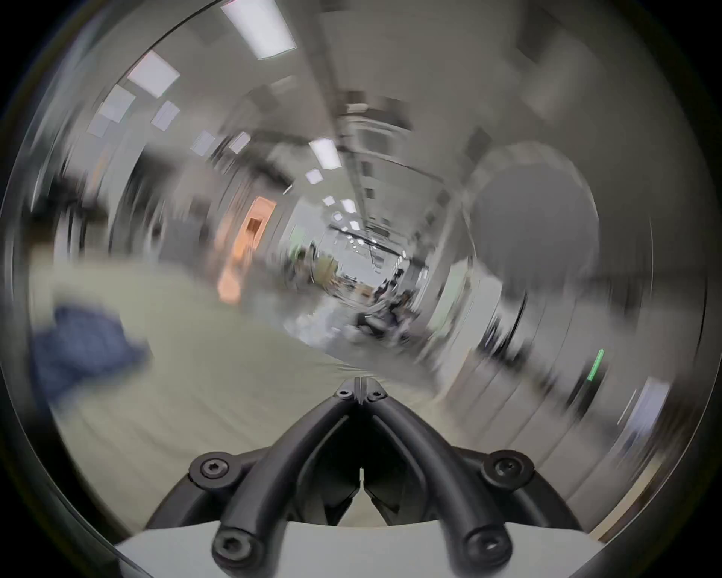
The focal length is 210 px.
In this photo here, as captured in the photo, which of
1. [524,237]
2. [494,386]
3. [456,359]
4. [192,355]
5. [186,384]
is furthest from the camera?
[456,359]

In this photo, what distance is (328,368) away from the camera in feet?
3.199

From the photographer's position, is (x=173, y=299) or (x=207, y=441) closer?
(x=207, y=441)

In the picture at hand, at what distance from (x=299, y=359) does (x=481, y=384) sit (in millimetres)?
876

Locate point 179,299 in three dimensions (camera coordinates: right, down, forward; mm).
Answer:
(-885, 50, 791)

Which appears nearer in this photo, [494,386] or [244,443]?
[244,443]

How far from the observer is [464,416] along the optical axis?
791 millimetres

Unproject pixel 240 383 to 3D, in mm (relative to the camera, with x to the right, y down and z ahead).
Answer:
(-367, 288, 543)

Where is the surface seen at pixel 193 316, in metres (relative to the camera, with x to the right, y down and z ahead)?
(-0.725, 0.118, 0.729)

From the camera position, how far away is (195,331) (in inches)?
25.22

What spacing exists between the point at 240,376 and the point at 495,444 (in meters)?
0.904

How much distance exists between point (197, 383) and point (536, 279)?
158.0cm

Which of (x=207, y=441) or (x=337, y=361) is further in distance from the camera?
(x=337, y=361)

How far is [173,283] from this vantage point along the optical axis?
0.905 m

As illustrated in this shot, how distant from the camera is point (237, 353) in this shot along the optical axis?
691mm

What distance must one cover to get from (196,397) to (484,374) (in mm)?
1153

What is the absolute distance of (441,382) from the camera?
1.155 m

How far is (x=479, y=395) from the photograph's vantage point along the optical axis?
81.3 cm

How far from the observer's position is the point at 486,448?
21.30 inches

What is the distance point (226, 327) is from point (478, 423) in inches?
46.03

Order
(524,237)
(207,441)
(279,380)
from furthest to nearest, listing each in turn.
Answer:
(524,237) → (279,380) → (207,441)

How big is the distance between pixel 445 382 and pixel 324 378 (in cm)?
72.2

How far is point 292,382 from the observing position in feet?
2.332
